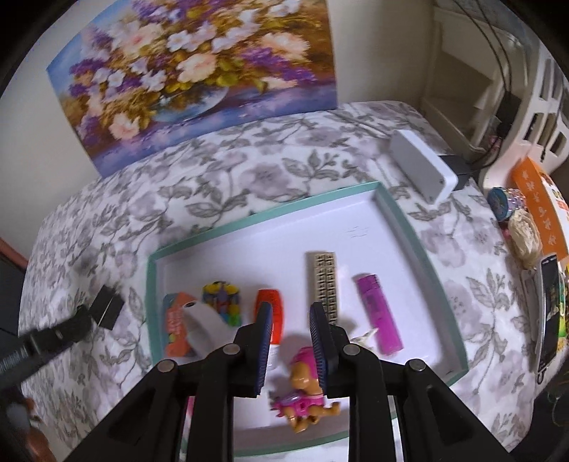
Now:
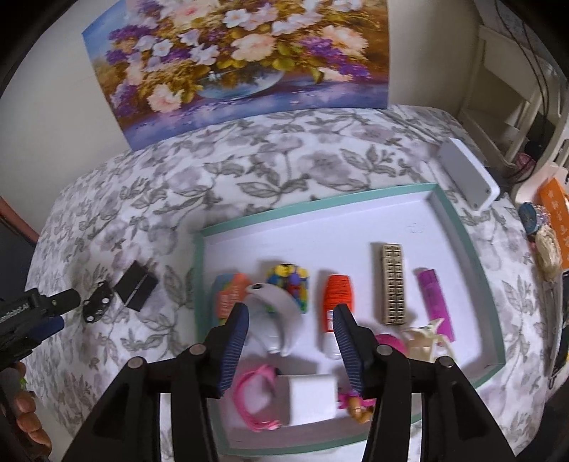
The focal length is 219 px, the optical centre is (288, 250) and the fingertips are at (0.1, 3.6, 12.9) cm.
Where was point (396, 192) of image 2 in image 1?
[334, 196]
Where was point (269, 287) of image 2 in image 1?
[199, 304]
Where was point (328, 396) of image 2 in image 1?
[263, 405]
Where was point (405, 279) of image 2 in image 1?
[338, 288]
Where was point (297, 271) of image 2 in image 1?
[224, 288]
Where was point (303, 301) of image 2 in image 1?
[232, 316]
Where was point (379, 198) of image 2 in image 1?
[316, 205]
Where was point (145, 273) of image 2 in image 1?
[112, 296]
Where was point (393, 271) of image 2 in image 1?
[325, 281]
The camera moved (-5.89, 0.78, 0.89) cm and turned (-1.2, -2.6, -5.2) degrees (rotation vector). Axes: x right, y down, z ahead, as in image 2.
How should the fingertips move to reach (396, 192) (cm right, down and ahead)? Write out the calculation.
Same point in image 1: (334, 196)
Lens distortion: too large to triangulate
Depth by eye ~ 22.0 cm
Right of the camera ~ 12.3 cm
Down from the camera ~ -6.6 cm
Offset = (right, down, depth) - fingertips = (12.3, -6.6, 22.0) - (0.1, 3.6, 12.9) = (12.2, -10.2, 9.1) cm
Would closing now pinch that exact spot? no
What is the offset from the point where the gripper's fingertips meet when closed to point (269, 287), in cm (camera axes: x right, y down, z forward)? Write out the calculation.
Same point in image 1: (199, 304)
Lens distortion: too large to triangulate
Depth by eye ~ 17.2 cm
Right of the camera = (x - centre x) * depth / focal length = (269 - 288) * 17.2 / 219 = -1.5 cm
Down from the camera = (y - centre y) * depth / focal length = (287 - 250) * 17.2 / 219 = 2.9 cm
Offset = (right, down, depth) - fingertips = (-1.5, 2.9, 17.2) - (0.1, 3.6, 12.9) = (-1.6, -0.7, 4.3) cm
Would closing now pinch that exact spot? no
